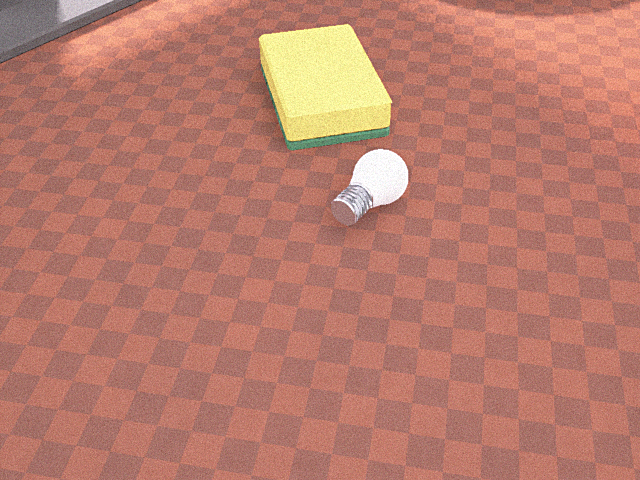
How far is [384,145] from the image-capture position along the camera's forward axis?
1.456ft

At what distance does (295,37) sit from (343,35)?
0.106 feet

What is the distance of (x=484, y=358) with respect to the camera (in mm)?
328

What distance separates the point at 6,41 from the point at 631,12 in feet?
1.537

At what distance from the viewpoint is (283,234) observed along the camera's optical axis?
388 millimetres

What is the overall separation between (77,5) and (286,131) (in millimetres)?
241

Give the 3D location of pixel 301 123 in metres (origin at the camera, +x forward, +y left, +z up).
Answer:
(0.428, 0.011, 0.068)

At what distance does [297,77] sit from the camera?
0.451 meters

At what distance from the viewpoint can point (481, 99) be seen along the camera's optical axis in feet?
1.570

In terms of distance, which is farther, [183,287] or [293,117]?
[293,117]

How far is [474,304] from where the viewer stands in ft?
1.151

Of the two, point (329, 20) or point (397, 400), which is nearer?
point (397, 400)

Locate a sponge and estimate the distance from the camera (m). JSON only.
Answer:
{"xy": [323, 87], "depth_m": 0.442}

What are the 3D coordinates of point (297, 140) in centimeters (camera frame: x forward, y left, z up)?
(43.7, 1.4, 6.0)

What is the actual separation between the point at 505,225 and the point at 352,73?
13.9 centimetres

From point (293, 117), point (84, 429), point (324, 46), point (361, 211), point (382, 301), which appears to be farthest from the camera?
point (324, 46)

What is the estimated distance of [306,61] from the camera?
18.28 inches

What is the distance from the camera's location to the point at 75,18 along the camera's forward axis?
0.548 meters
